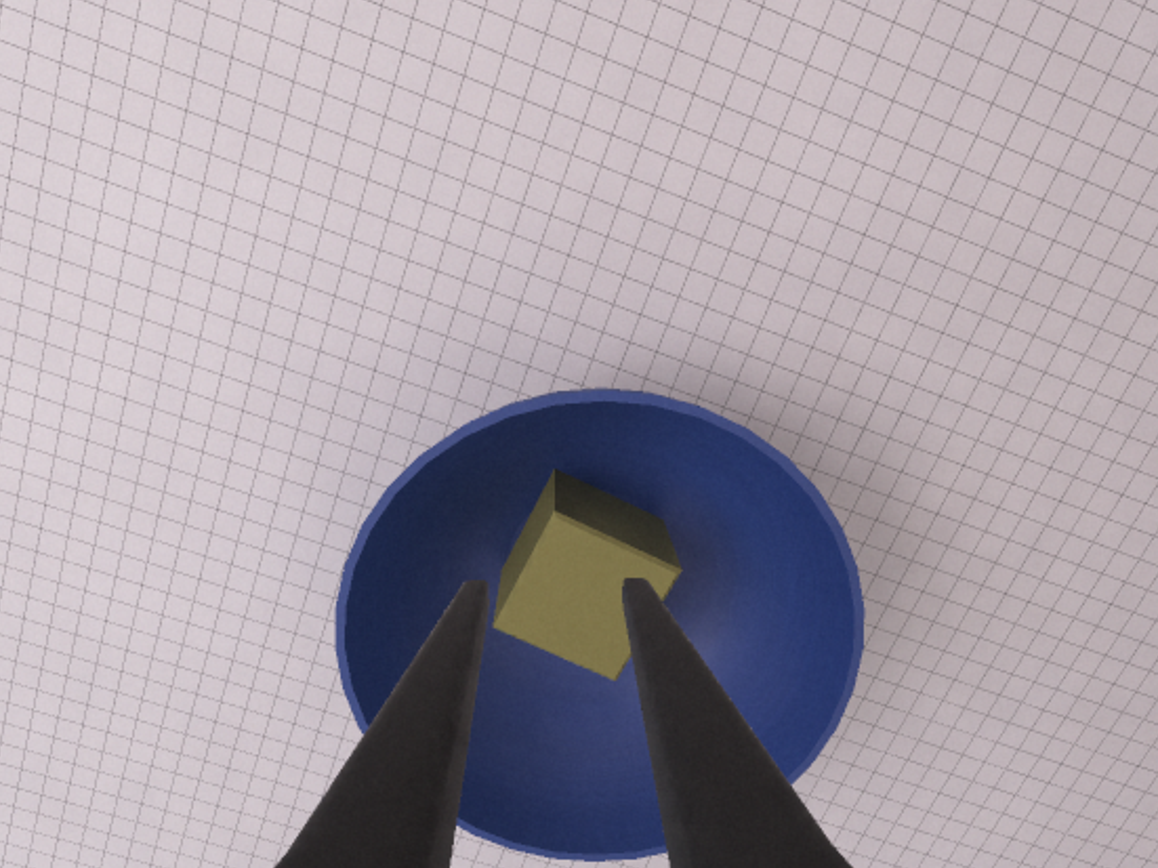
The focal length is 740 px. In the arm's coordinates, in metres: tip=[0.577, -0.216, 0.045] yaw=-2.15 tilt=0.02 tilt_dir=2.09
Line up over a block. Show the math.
Block: pixel (581, 574)
Going straight down, the gripper lands at: (556, 419)
Error right in the picture ≈ 0.007 m
Error up in the picture ≈ -0.044 m
Picture right, in the arm's axes = (cos(yaw), sin(yaw)) = (cos(-2.15), sin(-2.15)) = (-0.547, -0.837)
Picture up, in the arm's axes = (-sin(yaw), cos(yaw)) = (0.837, -0.547)
Move = error right × picture right + error up × picture up = 0.007 × (-0.547, -0.837) + (-0.044) × (0.837, -0.547) = (-0.041, 0.018) m
New position = tip + move = (0.577, -0.216) + (-0.041, 0.018) = (0.536, -0.198) m
Distance to move = √((-0.041)² + 0.018²) = 0.045 m
Lined up before the move (within 0.02 m)? 0.045 ≥ 0.02, so no
